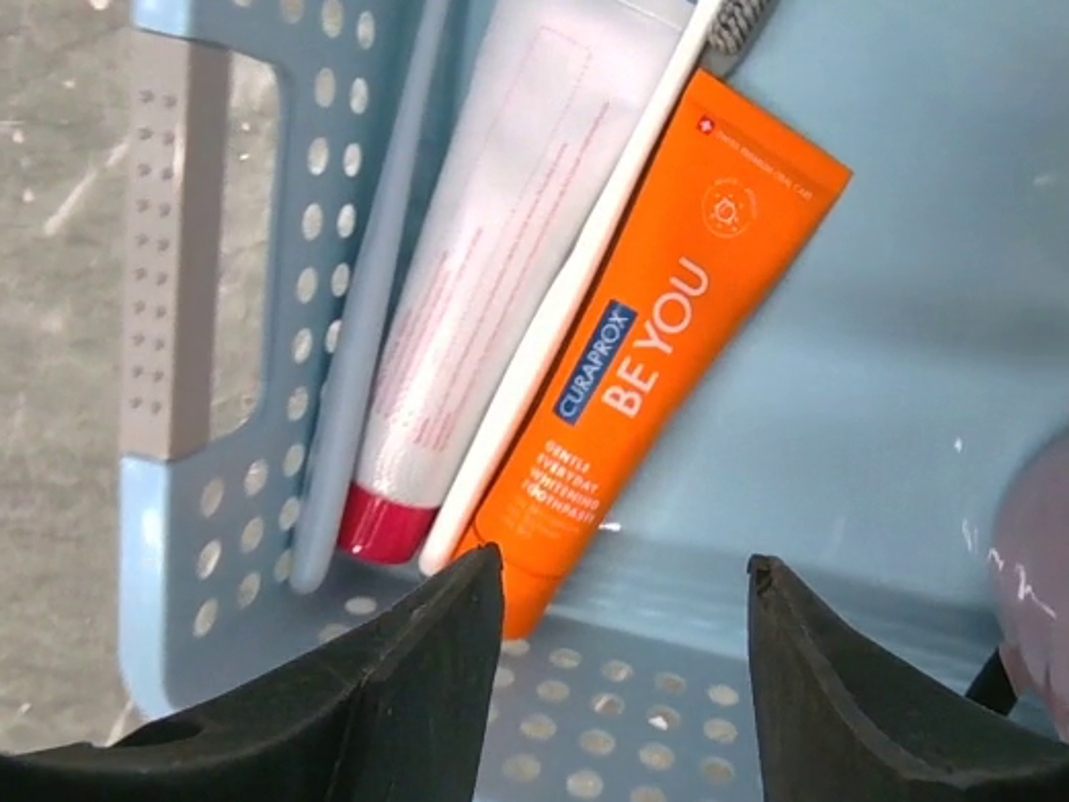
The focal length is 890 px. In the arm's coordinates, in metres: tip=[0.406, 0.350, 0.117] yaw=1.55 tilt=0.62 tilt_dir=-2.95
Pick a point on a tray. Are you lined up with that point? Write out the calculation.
Tray: pixel (985, 310)
Spot straight below the gripper: (688, 430)
Error right in the picture ~ 0.076 m
Error up in the picture ~ 0.034 m
Picture right, in the arm's axes = (cos(yaw), sin(yaw)) = (cos(1.55), sin(1.55)) = (0.021, 1.000)
Picture up, in the arm's axes = (-sin(yaw), cos(yaw)) = (-1.000, 0.021)
Move = error right * picture right + error up * picture up = 0.076 * (0.021, 1.000) + 0.034 * (-1.000, 0.021) = (-0.032, 0.077) m
Target = tip + move = (0.406, 0.350) + (-0.032, 0.077) = (0.374, 0.427) m
Distance to move = sqrt((-0.032)**2 + 0.077**2) = 0.083 m
Lined up (within 0.02 m)? 0.083 >= 0.02, so no
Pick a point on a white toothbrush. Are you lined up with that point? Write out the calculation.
White toothbrush: pixel (526, 372)
Spot straight below the gripper: (688, 430)
Error right in the picture ~ -0.039 m
Error up in the picture ~ 0.019 m
Picture right, in the arm's axes = (cos(yaw), sin(yaw)) = (cos(1.55), sin(1.55)) = (0.021, 1.000)
Picture up, in the arm's axes = (-sin(yaw), cos(yaw)) = (-1.000, 0.021)
Move = error right * picture right + error up * picture up = -0.039 * (0.021, 1.000) + 0.019 * (-1.000, 0.021) = (-0.020, -0.039) m
Target = tip + move = (0.406, 0.350) + (-0.020, -0.039) = (0.386, 0.311) m
Distance to move = sqrt((-0.020)**2 + (-0.039)**2) = 0.044 m
Lined up (within 0.02 m)? 0.044 >= 0.02, so no
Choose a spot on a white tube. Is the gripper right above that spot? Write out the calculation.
White tube: pixel (585, 27)
Spot straight below the gripper: (688, 430)
Error right in the picture ~ -0.025 m
Error up in the picture ~ 0.100 m
Picture right, in the arm's axes = (cos(yaw), sin(yaw)) = (cos(1.55), sin(1.55)) = (0.021, 1.000)
Picture up, in the arm's axes = (-sin(yaw), cos(yaw)) = (-1.000, 0.021)
Move = error right * picture right + error up * picture up = -0.025 * (0.021, 1.000) + 0.100 * (-1.000, 0.021) = (-0.101, -0.023) m
Target = tip + move = (0.406, 0.350) + (-0.101, -0.023) = (0.305, 0.327) m
Distance to move = sqrt((-0.101)**2 + (-0.023)**2) = 0.104 m
Lined up (within 0.02 m)? 0.104 >= 0.02, so no
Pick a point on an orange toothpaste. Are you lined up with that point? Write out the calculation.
Orange toothpaste: pixel (743, 183)
Spot straight below the gripper: (688, 430)
Error right in the picture ~ 0.014 m
Error up in the picture ~ 0.065 m
Picture right, in the arm's axes = (cos(yaw), sin(yaw)) = (cos(1.55), sin(1.55)) = (0.021, 1.000)
Picture up, in the arm's axes = (-sin(yaw), cos(yaw)) = (-1.000, 0.021)
Move = error right * picture right + error up * picture up = 0.014 * (0.021, 1.000) + 0.065 * (-1.000, 0.021) = (-0.065, 0.015) m
Target = tip + move = (0.406, 0.350) + (-0.065, 0.015) = (0.341, 0.365) m
Distance to move = sqrt((-0.065)**2 + 0.015**2) = 0.067 m
Lined up (within 0.02 m)? 0.067 >= 0.02, so no
